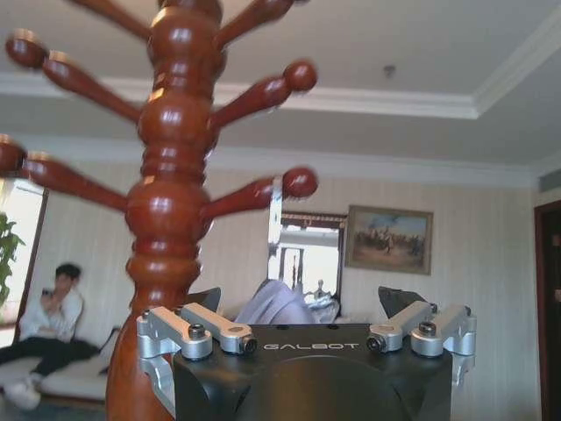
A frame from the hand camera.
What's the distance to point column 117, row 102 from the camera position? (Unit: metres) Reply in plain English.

From the viewpoint of this photo, point column 117, row 102 is 0.335 m away.

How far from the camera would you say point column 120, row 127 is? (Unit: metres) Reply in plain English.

Point column 120, row 127 lies at roughly 3.206 m from the camera.

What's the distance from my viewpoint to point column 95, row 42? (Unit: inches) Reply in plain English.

Looking through the camera, point column 95, row 42 is about 85.2 in away.

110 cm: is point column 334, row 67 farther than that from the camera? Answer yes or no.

Yes

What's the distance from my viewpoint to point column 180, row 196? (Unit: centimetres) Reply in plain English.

The z-distance from the camera to point column 180, row 196 is 32.0 cm.

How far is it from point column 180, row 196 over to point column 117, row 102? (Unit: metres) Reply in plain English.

A string stretched from point column 180, row 196 to point column 117, row 102 would measure 0.115 m.

